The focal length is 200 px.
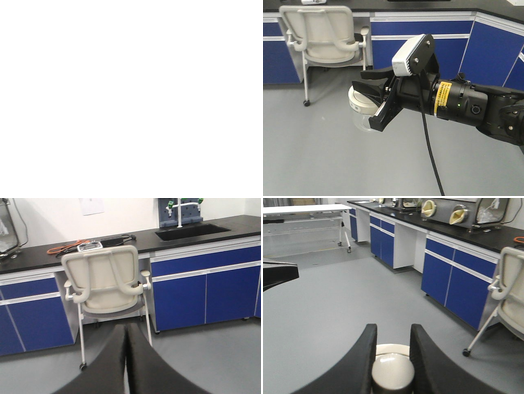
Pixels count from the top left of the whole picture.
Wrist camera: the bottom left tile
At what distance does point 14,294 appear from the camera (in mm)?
1394

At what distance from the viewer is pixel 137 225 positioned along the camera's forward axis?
1.930 meters

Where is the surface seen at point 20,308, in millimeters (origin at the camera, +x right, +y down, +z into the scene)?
(-745, 154, 1440)

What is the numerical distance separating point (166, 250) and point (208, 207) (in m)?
0.910

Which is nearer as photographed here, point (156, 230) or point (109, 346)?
point (109, 346)

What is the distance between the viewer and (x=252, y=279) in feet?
4.794

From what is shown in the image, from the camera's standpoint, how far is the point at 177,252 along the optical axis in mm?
1348

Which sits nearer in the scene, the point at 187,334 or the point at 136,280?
the point at 136,280

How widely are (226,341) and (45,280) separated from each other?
1.363m

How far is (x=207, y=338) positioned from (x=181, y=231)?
895 mm

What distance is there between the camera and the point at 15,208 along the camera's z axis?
177.6 cm

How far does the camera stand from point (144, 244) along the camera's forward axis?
1437 mm

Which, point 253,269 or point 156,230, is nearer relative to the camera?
point 253,269

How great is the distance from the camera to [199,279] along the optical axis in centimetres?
144.0

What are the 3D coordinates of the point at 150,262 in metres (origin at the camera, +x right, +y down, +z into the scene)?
(0.173, -0.166, 1.371)

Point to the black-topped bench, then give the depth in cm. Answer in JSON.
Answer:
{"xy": [245, 222], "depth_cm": 161.9}

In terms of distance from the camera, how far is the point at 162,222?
188.9 cm

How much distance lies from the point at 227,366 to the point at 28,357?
1483 mm
